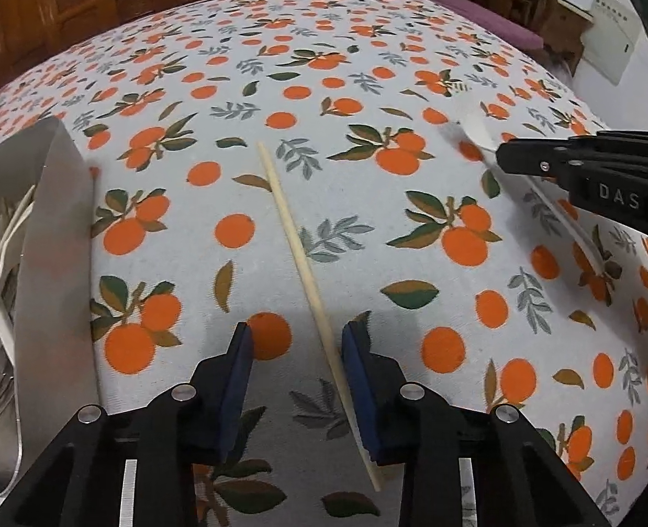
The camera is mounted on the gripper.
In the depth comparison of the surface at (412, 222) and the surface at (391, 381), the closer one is the surface at (391, 381).
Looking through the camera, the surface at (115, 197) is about 166 mm away.
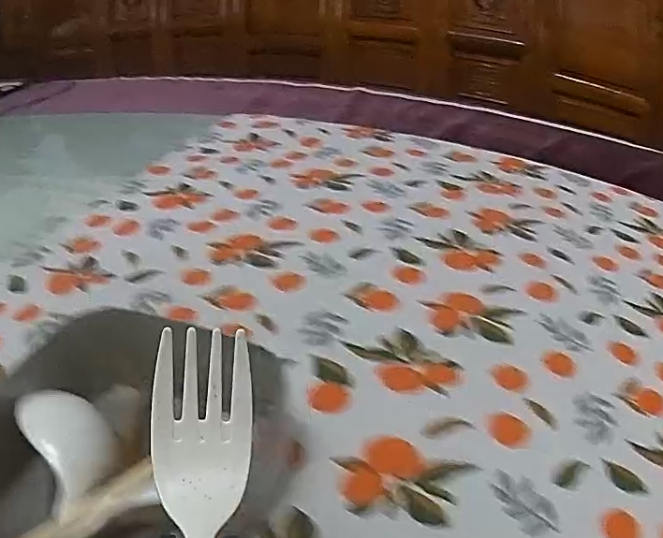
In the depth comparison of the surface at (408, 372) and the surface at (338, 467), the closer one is the surface at (338, 467).
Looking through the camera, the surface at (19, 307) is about 366 mm away.
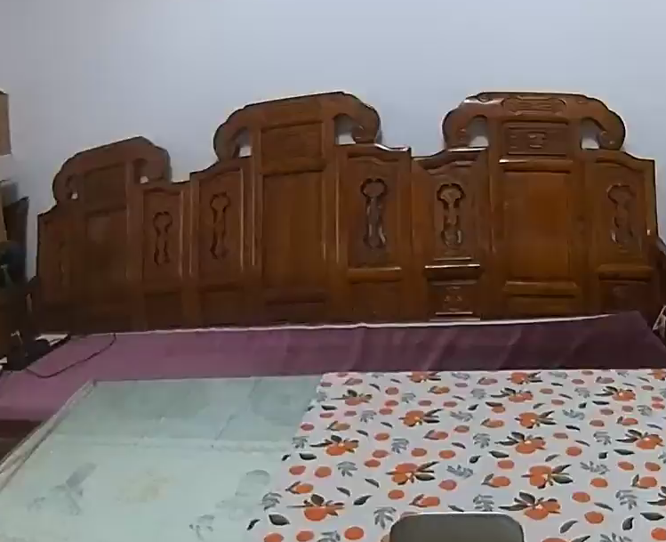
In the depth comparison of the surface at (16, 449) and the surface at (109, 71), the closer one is the surface at (16, 449).
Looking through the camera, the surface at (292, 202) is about 1658 mm away.
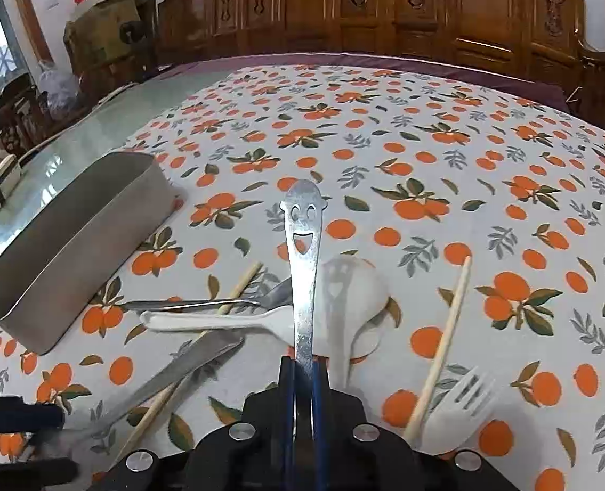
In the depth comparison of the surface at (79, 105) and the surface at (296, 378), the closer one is the surface at (296, 378).
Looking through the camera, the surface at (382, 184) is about 278 mm away.
